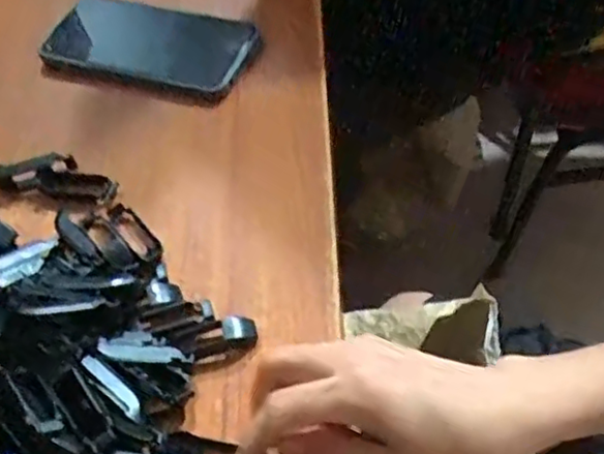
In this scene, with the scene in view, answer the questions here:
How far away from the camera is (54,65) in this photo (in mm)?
548

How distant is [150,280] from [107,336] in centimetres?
5.3

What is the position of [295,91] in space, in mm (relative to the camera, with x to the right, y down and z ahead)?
(-5, -97, 492)

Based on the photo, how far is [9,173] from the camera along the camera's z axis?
0.475 m

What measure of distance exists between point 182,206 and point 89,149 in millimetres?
94

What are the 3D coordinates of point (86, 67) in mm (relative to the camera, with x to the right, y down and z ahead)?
(-167, -123, 540)

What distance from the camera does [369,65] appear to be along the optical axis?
0.913 metres

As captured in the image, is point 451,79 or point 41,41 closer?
point 41,41

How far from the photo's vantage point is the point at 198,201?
448 mm

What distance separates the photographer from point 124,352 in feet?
1.178

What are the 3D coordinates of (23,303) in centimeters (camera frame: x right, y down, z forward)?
(-14.6, 4.0, 36.2)

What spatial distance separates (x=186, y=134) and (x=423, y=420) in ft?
0.947

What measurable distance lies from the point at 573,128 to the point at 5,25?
66.3 cm

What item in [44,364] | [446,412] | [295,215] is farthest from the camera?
[295,215]

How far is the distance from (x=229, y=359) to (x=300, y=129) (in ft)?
0.573

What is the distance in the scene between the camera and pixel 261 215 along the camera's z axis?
1.422 feet

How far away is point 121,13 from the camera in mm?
557

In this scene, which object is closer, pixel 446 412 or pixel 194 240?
pixel 446 412

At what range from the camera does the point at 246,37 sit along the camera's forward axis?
0.524 m

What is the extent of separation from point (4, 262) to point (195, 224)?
0.373ft

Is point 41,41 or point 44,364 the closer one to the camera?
point 44,364

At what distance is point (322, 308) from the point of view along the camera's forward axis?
1.260 feet

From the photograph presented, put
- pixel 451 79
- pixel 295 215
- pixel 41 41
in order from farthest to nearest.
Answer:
pixel 451 79 → pixel 41 41 → pixel 295 215
